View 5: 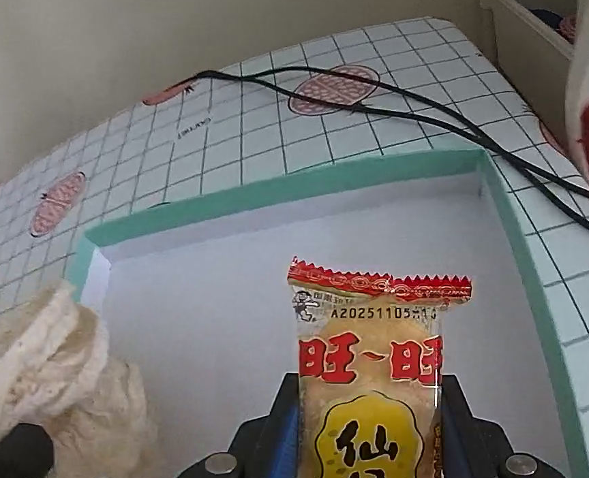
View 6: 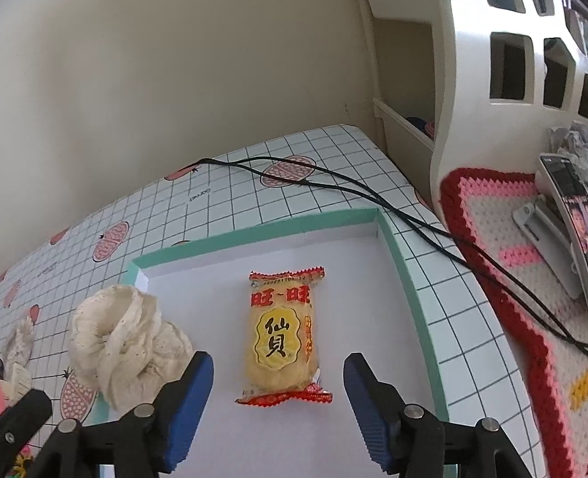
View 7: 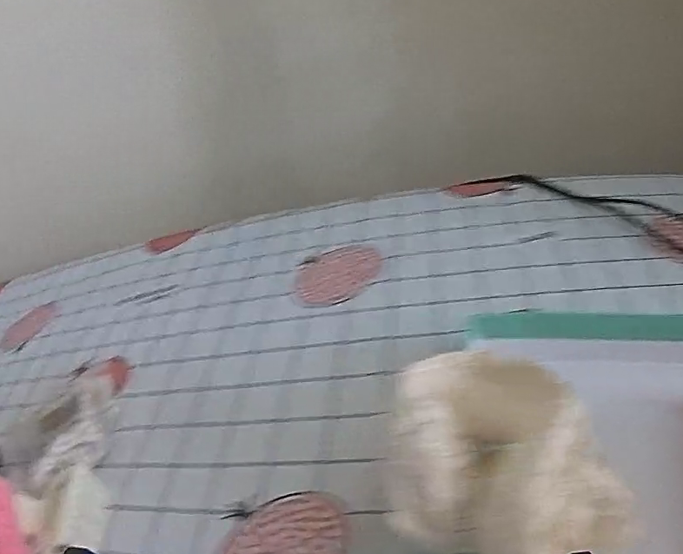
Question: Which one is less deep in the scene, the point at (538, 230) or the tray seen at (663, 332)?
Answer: the tray seen at (663, 332)

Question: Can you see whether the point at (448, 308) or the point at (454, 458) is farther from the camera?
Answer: the point at (448, 308)

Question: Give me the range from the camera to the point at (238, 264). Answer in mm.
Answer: 439 millimetres

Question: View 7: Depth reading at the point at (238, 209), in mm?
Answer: 595 millimetres

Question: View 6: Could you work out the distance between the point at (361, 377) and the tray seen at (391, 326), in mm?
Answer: 98 millimetres

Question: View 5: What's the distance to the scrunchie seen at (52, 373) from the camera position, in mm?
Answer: 126 millimetres

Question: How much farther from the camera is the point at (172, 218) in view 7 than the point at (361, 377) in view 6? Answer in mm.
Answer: 525 millimetres

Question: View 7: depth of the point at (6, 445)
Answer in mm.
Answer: 331 millimetres

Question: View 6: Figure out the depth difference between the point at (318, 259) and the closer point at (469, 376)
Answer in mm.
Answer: 85 millimetres

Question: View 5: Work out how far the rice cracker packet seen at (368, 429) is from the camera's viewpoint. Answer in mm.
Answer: 92 millimetres

